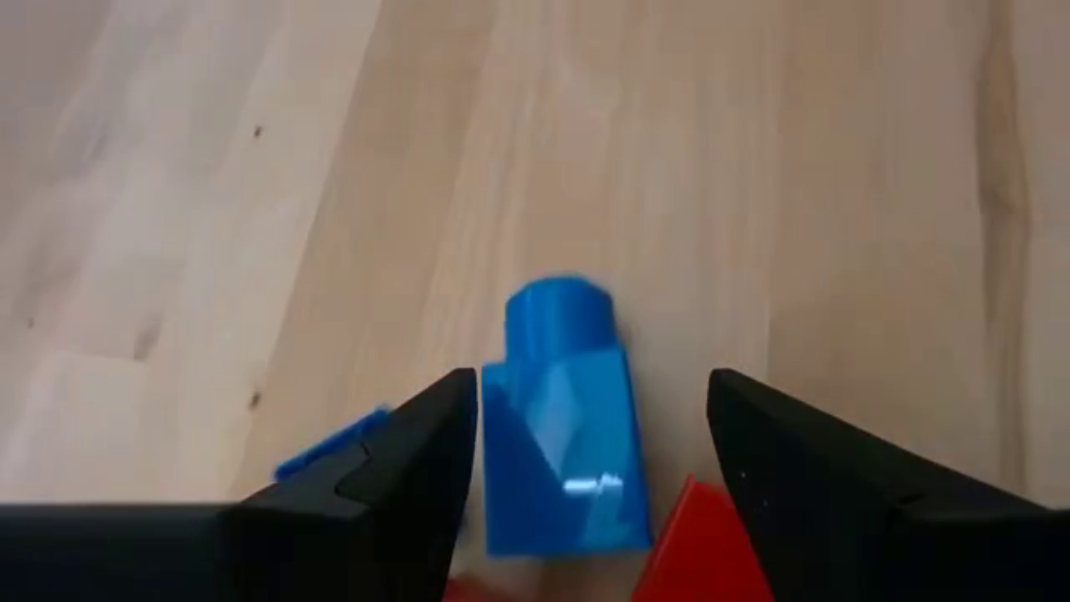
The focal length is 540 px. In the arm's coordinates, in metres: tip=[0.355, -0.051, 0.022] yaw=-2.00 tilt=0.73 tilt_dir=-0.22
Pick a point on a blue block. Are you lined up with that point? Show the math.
Blue block: pixel (562, 457)
Where the gripper would land, going straight down: (590, 402)
Error right in the picture ≈ -0.006 m
Error up in the picture ≈ -0.011 m
Picture right, in the arm's axes = (cos(yaw), sin(yaw)) = (cos(-2.00), sin(-2.00)) = (-0.416, -0.909)
Picture up, in the arm's axes = (-sin(yaw), cos(yaw)) = (0.909, -0.416)
Move = error right · picture right + error up · picture up = -0.006 · (-0.416, -0.909) + (-0.011) · (0.909, -0.416) = (-0.008, 0.010) m
New position = tip + move = (0.355, -0.051) + (-0.008, 0.010) = (0.347, -0.041) m
Length of the move = √((-0.008)² + 0.010²) = 0.013 m
Lined up (within 0.02 m)? 0.013 < 0.02, so yes
